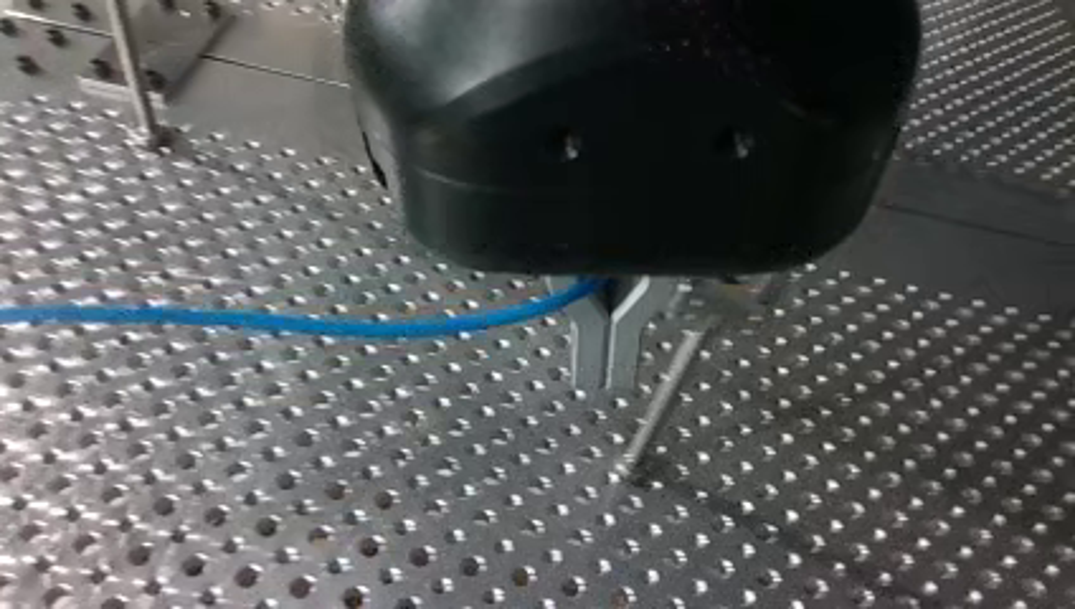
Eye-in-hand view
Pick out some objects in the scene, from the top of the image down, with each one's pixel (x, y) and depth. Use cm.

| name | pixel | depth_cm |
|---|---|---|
| metal rod | [148, 125] | 41.0 |
| metal rod | [657, 414] | 30.8 |

